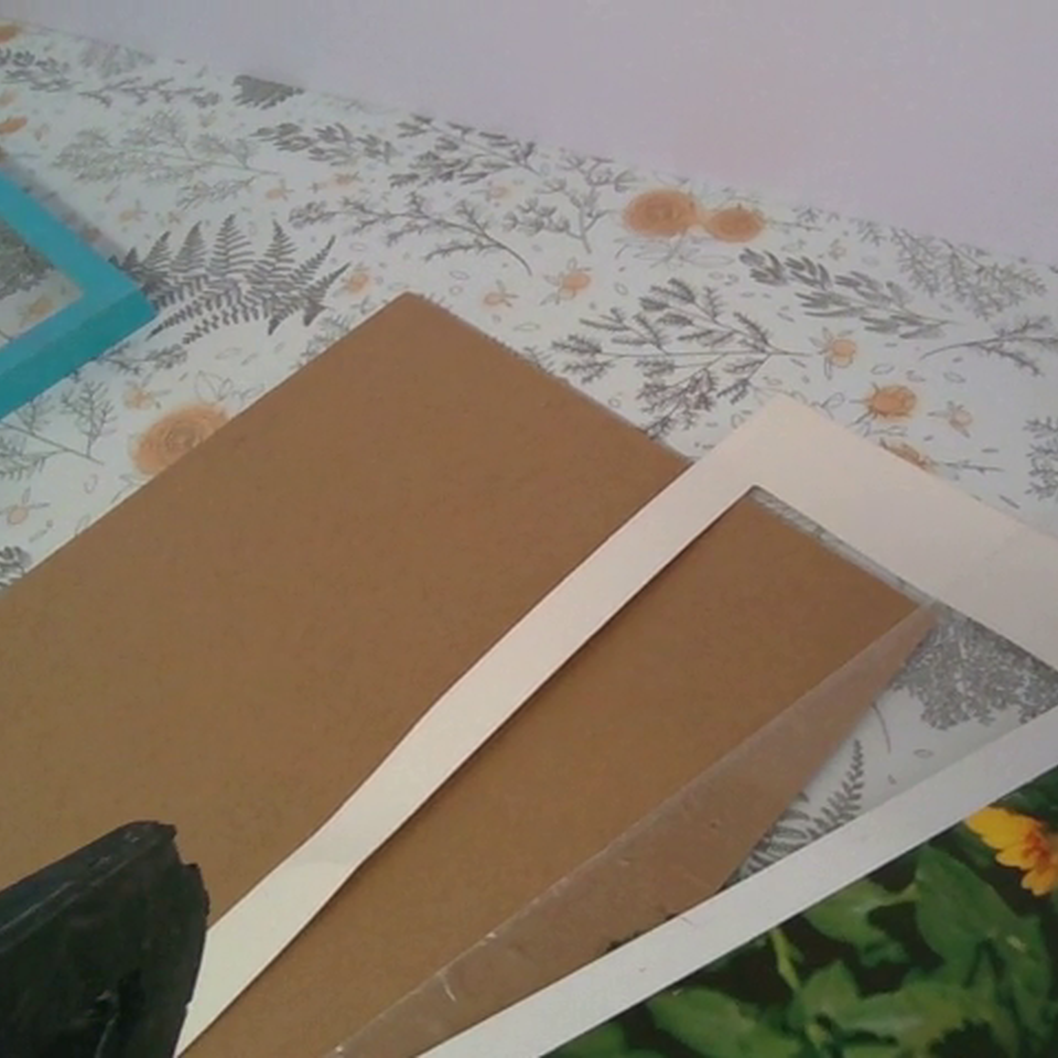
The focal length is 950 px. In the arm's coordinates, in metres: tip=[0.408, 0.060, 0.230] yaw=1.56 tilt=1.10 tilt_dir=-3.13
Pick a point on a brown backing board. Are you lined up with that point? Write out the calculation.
Brown backing board: pixel (201, 671)
Where the gripper would land if lowered straight down: below the image
Gap right in the image ≈ -0.187 m
Gap up in the image ≈ 0.146 m
Image right, in the arm's axes = (cos(yaw), sin(yaw)) = (cos(1.56), sin(1.56)) = (0.011, 1.000)
Image up, in the arm's axes = (-sin(yaw), cos(yaw)) = (-1.000, 0.011)
Move = gap right × image right + gap up × image up = -0.187 × (0.011, 1.000) + 0.146 × (-1.000, 0.011) = (-0.148, -0.185) m
Goal = tip + move = (0.408, 0.060) + (-0.148, -0.185) = (0.260, -0.125) m
Length of the move = √((-0.148)² + (-0.185)²) = 0.237 m
Lined up (within 0.02 m)? 0.237 ≥ 0.02, so no
